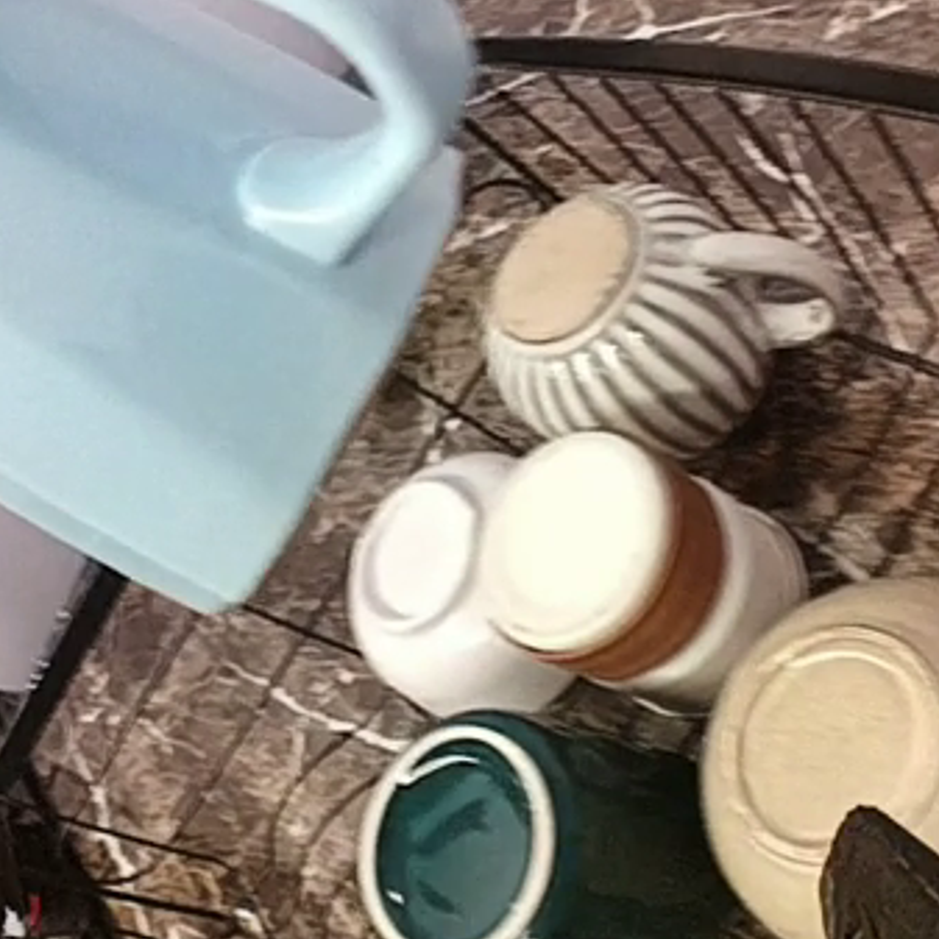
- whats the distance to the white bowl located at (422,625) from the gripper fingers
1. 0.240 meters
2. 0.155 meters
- 1
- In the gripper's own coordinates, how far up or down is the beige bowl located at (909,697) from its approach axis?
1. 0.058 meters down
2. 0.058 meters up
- 1
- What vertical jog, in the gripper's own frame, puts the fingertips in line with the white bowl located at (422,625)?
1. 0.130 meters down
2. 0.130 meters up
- 1
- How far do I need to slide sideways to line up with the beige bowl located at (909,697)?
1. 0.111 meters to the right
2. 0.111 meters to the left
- 1
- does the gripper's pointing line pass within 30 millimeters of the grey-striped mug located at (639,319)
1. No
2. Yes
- 1
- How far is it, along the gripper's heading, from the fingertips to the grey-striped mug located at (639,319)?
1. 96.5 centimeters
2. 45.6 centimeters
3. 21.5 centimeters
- 3
